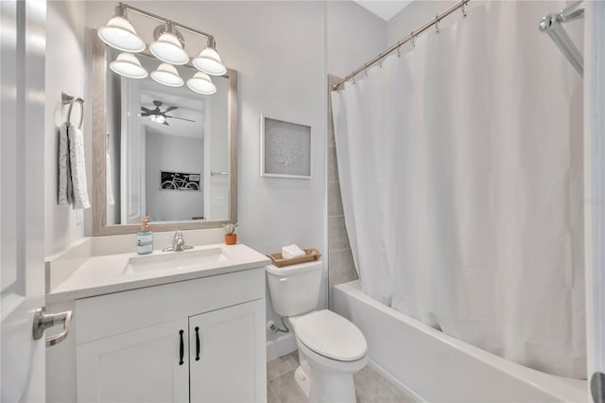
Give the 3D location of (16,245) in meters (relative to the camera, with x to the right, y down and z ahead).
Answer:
(-0.47, 0.07, 0.40)

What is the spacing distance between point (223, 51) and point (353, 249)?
5.33 feet

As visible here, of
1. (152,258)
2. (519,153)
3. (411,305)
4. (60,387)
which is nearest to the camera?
(60,387)

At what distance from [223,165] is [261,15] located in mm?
1080

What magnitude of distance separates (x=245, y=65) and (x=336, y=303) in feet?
6.00

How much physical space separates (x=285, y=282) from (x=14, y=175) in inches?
49.9

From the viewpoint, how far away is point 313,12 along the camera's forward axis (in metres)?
1.88

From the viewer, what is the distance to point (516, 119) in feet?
3.26

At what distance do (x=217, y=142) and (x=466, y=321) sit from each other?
1689mm

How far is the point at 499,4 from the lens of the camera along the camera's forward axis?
1.04 metres

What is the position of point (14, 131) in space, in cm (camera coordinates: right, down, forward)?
(-47, -11, 39)

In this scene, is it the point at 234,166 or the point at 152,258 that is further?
the point at 234,166

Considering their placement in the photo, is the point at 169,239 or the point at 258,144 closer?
the point at 169,239

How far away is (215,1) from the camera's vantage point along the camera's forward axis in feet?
4.90

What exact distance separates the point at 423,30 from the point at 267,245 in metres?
1.58

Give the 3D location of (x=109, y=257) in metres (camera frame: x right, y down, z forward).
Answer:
(-0.94, 0.27, 1.17)

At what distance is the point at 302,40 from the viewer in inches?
72.1

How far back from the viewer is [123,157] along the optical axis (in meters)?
1.29

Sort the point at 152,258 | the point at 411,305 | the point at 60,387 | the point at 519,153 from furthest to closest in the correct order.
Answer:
the point at 411,305
the point at 152,258
the point at 519,153
the point at 60,387

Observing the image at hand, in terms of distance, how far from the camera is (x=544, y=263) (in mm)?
958

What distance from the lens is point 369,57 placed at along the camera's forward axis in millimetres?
2197

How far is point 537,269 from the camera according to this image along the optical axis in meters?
0.97

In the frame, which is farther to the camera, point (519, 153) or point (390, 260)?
point (390, 260)
